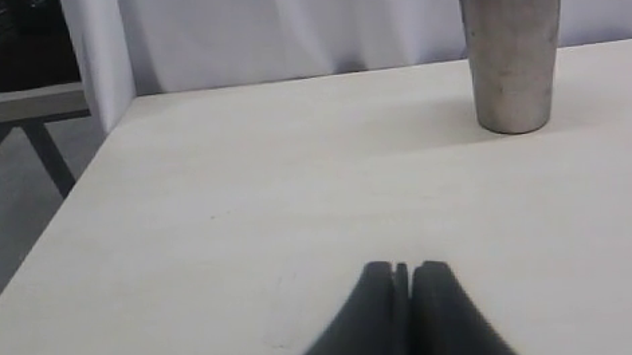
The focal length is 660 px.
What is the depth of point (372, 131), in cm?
57.8
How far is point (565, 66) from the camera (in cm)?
64.7
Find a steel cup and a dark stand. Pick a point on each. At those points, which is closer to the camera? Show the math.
Steel cup: at (511, 26), depth ≈ 48.5 cm
Dark stand: at (30, 101), depth ≈ 78.0 cm
Compare the depths: 48.5 < 78.0
Closer to the camera: steel cup
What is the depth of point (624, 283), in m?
0.384
